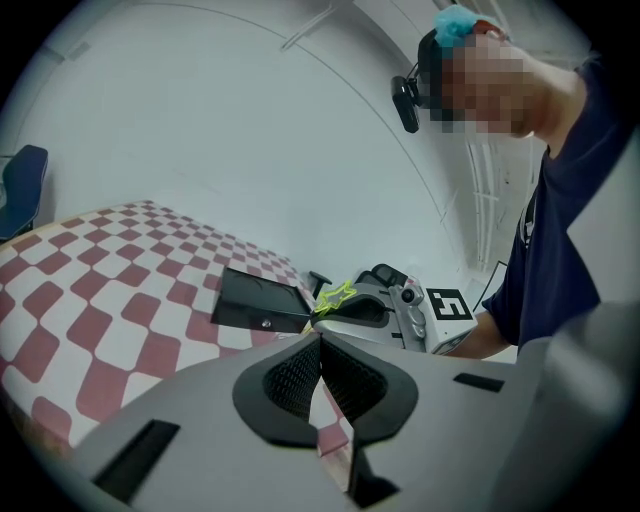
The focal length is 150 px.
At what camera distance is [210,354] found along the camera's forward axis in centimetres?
21.1

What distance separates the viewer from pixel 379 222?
4.341ft

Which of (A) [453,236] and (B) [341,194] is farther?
(A) [453,236]

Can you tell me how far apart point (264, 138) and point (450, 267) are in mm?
3725

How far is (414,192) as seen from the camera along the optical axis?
54.06 inches

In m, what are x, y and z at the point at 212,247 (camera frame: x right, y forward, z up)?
(-0.476, 0.591, 0.037)

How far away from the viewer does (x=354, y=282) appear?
4.856 ft

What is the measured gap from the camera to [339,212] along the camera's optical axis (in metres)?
1.122

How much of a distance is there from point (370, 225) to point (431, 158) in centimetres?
117.3

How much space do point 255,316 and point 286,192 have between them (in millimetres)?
815

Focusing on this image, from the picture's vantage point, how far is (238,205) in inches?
32.50

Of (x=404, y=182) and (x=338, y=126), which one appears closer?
(x=338, y=126)

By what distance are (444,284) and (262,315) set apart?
3.855 m

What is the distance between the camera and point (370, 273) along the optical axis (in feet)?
4.560

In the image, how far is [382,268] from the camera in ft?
4.365

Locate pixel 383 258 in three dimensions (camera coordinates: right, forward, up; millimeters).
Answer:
(685, 1531, -30)

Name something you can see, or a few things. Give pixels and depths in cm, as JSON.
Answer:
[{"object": "star", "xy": [337, 296], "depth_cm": 17.7}]

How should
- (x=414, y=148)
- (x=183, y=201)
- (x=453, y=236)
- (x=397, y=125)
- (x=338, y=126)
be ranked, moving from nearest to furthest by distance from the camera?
1. (x=183, y=201)
2. (x=338, y=126)
3. (x=397, y=125)
4. (x=414, y=148)
5. (x=453, y=236)
